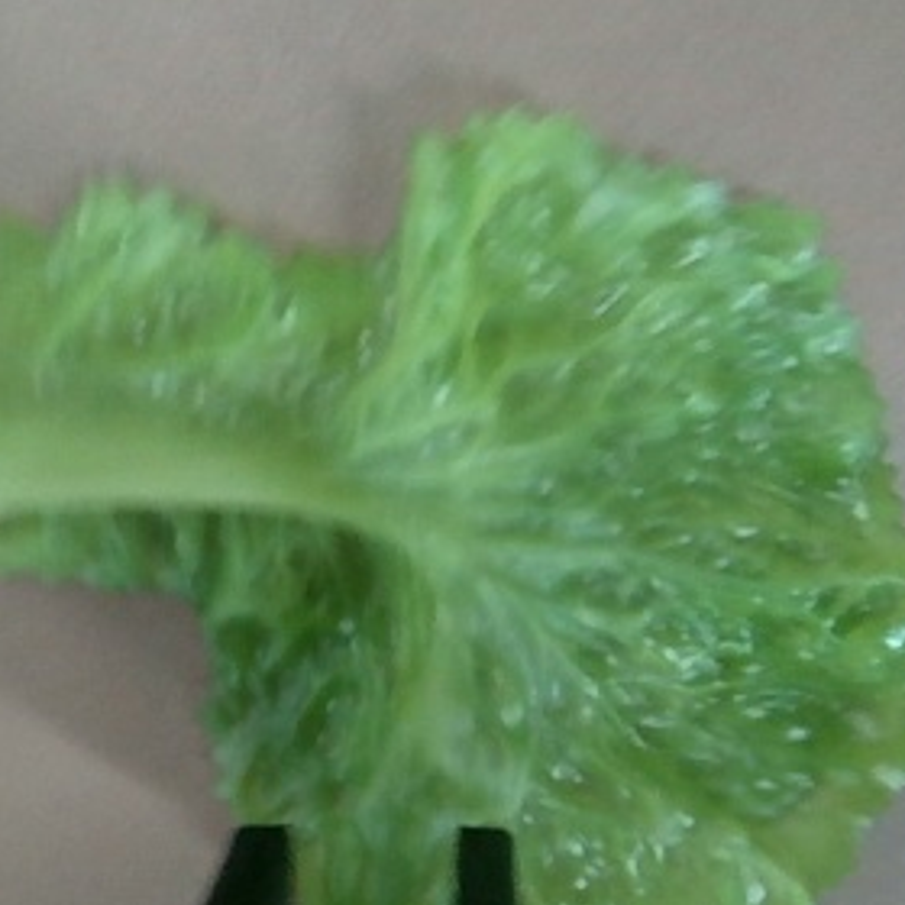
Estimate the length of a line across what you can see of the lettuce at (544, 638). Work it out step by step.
Physical span ≈ 14.6 cm
Endpoints: (55, 230), (832, 878)
Apparent span = sqrt((832 - 55)^2 + (878 - 230)^2) = 1012 px
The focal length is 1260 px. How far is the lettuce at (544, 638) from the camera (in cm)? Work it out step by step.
Distance from the camera = focal length * physical span / apparent span = 1260 * 14.6 / 1012 = 18.2 cm
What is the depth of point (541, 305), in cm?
16.4
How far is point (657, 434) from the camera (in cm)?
16.9
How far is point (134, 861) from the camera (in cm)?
19.2
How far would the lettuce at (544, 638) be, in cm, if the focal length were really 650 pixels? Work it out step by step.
Distance from the camera = focal length * physical span / apparent span = 650 * 14.6 / 1012 = 9.4 cm
